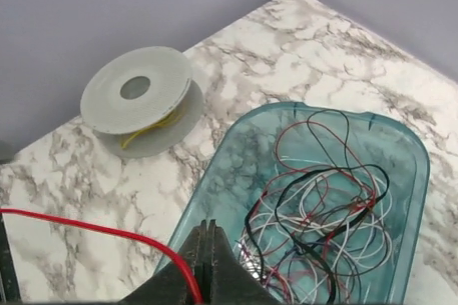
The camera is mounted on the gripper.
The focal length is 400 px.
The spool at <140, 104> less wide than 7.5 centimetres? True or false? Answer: False
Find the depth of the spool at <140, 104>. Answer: I'd estimate 0.631 metres.
